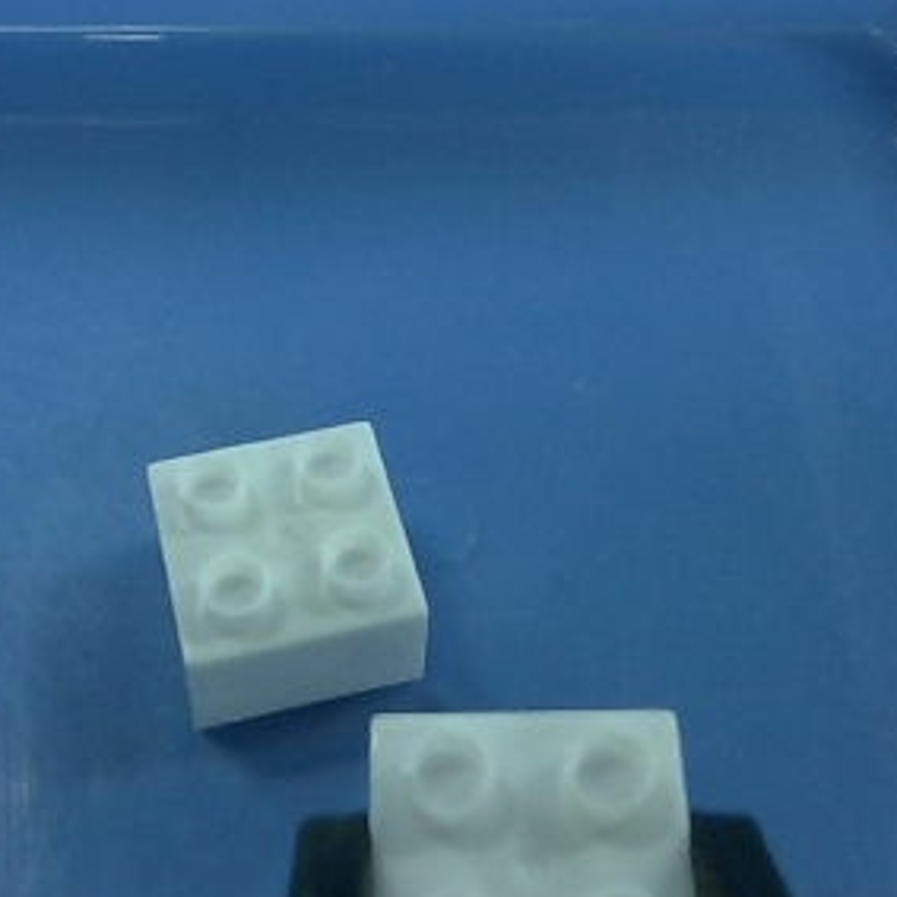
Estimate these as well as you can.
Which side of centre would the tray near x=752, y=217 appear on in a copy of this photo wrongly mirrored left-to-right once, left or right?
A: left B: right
A
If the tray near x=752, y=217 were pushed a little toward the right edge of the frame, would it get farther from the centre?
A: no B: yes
B
